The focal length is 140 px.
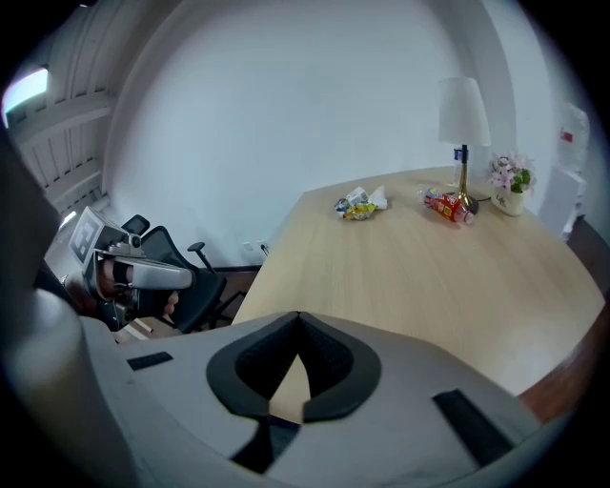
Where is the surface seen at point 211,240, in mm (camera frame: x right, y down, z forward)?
(-1073, -22, 1513)

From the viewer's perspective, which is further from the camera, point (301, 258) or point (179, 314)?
point (179, 314)

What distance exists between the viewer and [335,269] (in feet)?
1.08

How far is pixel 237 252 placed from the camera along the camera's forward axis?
1.51 metres

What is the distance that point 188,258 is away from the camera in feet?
6.46

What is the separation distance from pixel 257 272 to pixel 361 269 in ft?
4.91

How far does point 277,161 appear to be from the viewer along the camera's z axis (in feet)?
2.79

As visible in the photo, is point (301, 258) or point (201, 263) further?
point (201, 263)

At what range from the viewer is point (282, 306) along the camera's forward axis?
11.62 inches

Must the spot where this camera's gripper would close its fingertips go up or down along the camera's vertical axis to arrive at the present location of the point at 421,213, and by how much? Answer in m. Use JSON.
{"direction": "up", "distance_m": 0.146}

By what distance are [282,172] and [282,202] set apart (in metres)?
0.22

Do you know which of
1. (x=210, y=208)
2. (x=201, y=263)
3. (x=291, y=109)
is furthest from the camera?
(x=201, y=263)

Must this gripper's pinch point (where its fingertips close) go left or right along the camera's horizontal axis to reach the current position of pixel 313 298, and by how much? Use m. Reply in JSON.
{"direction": "right", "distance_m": 0.029}

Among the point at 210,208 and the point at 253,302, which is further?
the point at 210,208

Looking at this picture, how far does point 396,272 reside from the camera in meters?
0.26

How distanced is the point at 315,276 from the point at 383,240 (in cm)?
20.0

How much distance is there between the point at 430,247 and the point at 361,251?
0.17m

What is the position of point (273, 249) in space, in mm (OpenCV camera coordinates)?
(-103, 24, 492)

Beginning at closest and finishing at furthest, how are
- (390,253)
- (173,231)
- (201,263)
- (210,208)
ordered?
(390,253)
(210,208)
(173,231)
(201,263)

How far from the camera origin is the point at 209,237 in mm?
1491

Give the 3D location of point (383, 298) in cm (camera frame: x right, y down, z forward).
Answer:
(14.7, 10.3, 23.1)

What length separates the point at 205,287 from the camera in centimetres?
96.1

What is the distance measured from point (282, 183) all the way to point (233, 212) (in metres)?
0.56

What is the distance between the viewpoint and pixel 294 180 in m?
0.91

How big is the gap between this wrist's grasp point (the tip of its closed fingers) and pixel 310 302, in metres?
0.19

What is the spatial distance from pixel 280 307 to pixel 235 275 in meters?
1.64

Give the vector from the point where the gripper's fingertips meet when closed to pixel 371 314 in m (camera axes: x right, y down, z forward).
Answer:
(0.125, 0.071, 0.112)
